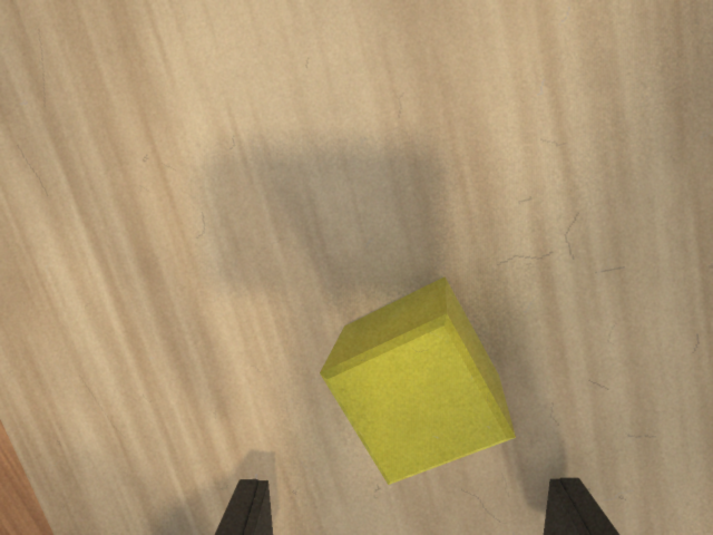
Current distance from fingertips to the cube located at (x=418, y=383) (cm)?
Around 5.1cm to the cube located at (x=418, y=383).

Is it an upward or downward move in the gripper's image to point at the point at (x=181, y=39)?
Up in the wrist-cam view.

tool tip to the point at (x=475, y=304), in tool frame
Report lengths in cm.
1.6cm to the right, 5.4cm up and 0.9cm forward from the fingertips.

